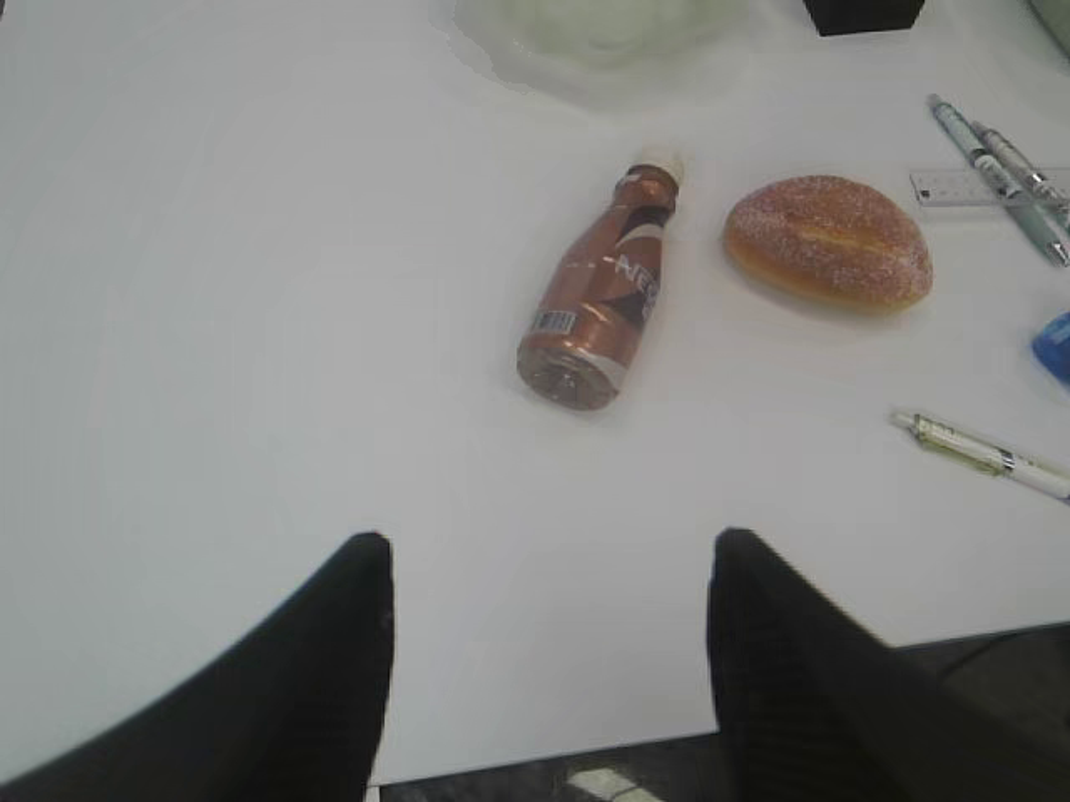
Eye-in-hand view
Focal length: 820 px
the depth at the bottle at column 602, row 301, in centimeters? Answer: approx. 41.7 centimeters
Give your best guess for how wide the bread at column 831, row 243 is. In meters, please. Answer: approx. 0.068 meters
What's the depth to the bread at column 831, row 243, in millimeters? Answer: approx. 442 millimeters
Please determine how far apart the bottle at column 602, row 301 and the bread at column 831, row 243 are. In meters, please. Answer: approx. 0.131 meters
